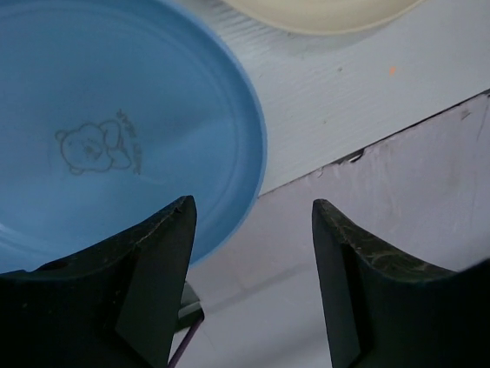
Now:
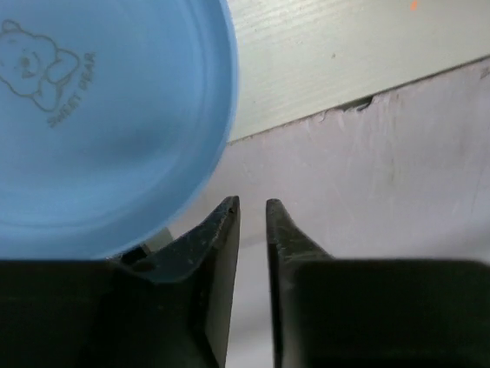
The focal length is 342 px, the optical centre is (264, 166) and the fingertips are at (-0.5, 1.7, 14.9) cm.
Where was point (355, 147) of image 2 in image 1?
[353, 192]
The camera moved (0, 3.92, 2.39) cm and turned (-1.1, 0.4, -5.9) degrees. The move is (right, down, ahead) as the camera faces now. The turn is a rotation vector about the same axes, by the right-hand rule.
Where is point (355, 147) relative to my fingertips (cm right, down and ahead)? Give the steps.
Match in image 1: (353, 192)
Lens distortion: small
Without the rotation = (353, 192) rotated by (1.1, -0.4, 5.9) degrees = (348, 194)
Disparity in y = 194 - 147 = 47 px
Pixels from centre = 194 - 166 = 28 px
Depth = (focal length * move down - pixels from centre * move ahead) / disparity = (342 * 3.92 - 28 * 2.39) / 47 = (1340.64 - 66.92) / 47 = 1273.72 / 47 = 27.1 cm
Right of the camera = (x - centre x) * depth / focal length = (355 - 264) * 27.1 / 342 = 7.2 cm
Down from the camera = (y - centre y) * depth / focal length = (147 - 166) * 27.1 / 342 = -1.5 cm
Offset = (right, down, depth) - fingertips = (7.2, -1.5, 27.1) - (-0.5, 1.7, 14.9) = (7.7, -3.2, 12.2) cm
If I closed now, would that point be between the fingertips? no
